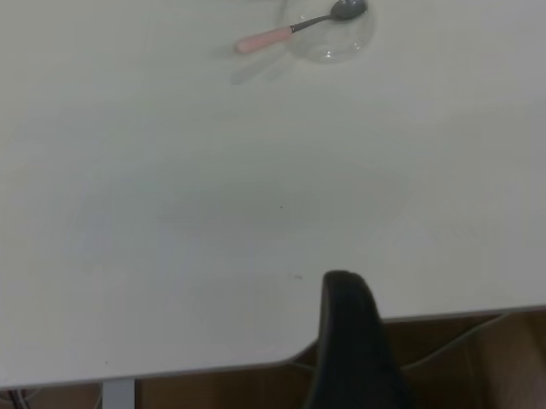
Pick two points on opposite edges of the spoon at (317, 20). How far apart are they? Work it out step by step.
Actual span: about 12.7 cm
Endpoints: (242, 52), (366, 0)
Span in the image = sqrt((366 - 242)^2 + (52 - 0)^2) = 134 px
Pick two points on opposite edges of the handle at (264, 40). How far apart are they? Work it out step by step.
Actual span: about 5.4 cm
Endpoints: (235, 48), (291, 33)
Span in the image = sqrt((291 - 235)^2 + (48 - 33)^2) = 58 px
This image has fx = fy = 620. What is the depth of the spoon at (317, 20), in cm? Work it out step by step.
Distance = focal length * actual span / span in the image = 620 * 12.7 / 134 = 58.8 cm
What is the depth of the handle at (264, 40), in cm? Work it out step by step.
Distance = focal length * actual span / span in the image = 620 * 5.4 / 58 = 57.7 cm
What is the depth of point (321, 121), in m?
0.531
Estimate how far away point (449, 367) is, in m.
1.174
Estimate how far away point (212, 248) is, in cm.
48.6
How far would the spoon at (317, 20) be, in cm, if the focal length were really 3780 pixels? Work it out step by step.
Distance = focal length * actual span / span in the image = 3780 * 12.7 / 134 = 358.3 cm
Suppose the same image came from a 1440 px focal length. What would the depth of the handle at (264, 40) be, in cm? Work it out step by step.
Distance = focal length * actual span / span in the image = 1440 * 5.4 / 58 = 134.1 cm
